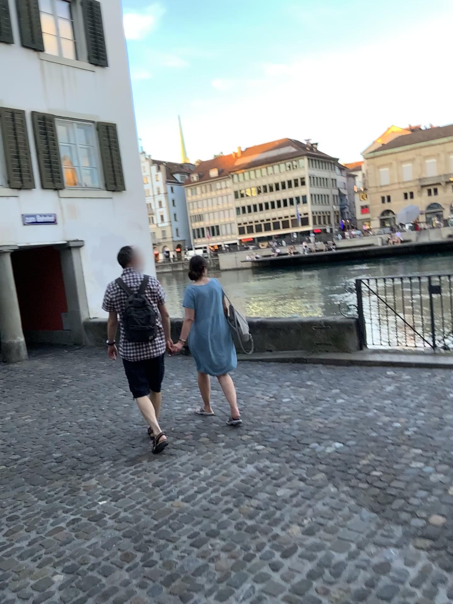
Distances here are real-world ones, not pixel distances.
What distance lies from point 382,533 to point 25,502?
2281mm

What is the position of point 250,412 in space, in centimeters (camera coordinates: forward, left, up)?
(489, -24, -114)

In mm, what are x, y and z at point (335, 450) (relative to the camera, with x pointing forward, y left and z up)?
(3742, -814, -1154)

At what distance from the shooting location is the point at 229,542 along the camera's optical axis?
104 inches

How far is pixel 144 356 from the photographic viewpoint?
4.16 m

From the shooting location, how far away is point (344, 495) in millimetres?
3029

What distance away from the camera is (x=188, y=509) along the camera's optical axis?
3.06 meters

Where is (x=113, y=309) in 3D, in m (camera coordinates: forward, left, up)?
(4.12, 0.92, -0.11)

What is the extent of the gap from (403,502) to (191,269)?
106 inches

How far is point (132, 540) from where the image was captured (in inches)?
109

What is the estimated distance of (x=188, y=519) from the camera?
2.94m

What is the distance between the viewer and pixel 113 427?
4.80 meters

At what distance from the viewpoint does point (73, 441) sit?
4488 millimetres

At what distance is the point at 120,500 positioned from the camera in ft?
10.8

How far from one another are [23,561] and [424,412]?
3.35m

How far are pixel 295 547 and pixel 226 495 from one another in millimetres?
749

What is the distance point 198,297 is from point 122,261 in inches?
32.7
